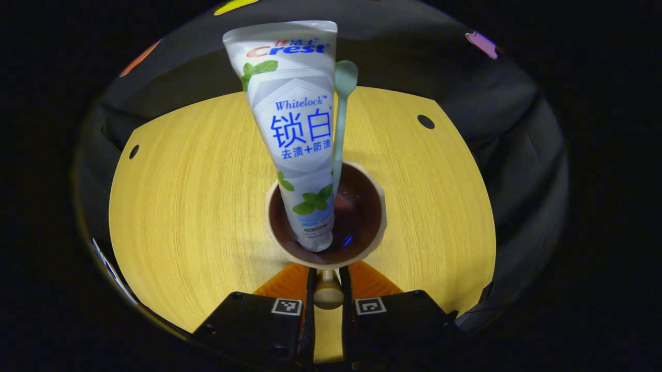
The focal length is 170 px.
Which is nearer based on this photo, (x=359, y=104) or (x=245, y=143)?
(x=245, y=143)

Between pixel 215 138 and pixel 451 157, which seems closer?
pixel 215 138

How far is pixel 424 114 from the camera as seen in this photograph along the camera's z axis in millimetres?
350

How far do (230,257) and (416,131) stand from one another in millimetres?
452

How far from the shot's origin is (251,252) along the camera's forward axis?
20.2 centimetres

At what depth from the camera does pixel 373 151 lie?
0.28 m

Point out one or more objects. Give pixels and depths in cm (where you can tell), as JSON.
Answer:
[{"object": "toothpaste tube", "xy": [294, 128]}, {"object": "cup", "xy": [359, 212], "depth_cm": 12.9}, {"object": "light wooden desktop", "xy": [196, 196], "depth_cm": 21.5}]

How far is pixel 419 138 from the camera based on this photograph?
31.1 centimetres

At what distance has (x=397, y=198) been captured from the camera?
256mm

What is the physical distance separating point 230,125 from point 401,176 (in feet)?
1.15

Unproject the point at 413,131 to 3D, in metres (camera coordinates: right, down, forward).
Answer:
(0.188, -0.150, 0.317)

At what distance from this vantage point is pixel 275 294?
2.87 inches

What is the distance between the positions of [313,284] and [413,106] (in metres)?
0.49

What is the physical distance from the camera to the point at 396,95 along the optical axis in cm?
36.2

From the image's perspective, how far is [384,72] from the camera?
278mm

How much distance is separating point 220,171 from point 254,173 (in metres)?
0.07

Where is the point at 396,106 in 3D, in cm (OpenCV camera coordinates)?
(16.7, -23.8, 34.2)
